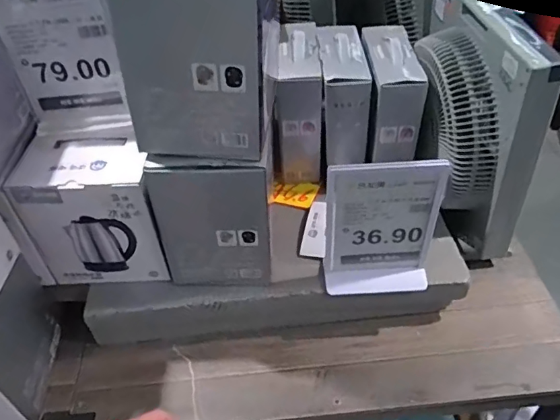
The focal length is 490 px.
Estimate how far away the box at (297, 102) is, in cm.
89.8
